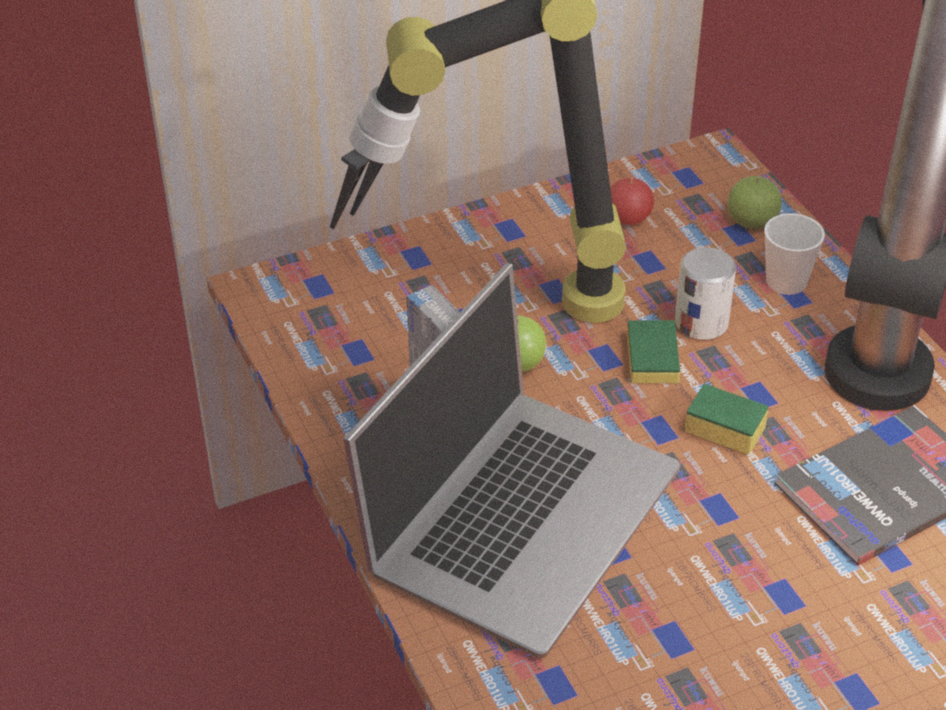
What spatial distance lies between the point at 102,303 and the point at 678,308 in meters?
1.43

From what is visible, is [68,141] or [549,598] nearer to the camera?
[549,598]

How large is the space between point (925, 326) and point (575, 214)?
1225 millimetres

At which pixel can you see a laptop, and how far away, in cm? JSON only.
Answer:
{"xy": [494, 484], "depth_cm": 211.6}

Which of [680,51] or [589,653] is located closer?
[589,653]

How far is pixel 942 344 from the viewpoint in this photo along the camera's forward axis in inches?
127.17

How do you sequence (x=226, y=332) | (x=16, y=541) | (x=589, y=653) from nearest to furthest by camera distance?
(x=589, y=653)
(x=226, y=332)
(x=16, y=541)

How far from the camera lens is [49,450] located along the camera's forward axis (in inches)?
119.53

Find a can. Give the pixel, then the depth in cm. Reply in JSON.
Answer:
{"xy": [705, 293], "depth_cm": 226.4}

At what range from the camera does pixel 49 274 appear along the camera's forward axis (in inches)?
133.48

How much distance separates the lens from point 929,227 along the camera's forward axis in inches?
81.20

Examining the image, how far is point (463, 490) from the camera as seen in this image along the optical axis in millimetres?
2111

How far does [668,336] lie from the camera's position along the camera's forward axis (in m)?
2.29

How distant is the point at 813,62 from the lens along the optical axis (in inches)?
154.65

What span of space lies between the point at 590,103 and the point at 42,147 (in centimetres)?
192.3

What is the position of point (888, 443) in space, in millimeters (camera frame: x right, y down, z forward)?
(531, 113, 2162)

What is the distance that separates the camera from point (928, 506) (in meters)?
2.08

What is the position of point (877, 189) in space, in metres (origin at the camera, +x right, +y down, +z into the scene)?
(0.854, -0.349, 3.579)

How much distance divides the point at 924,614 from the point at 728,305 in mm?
520
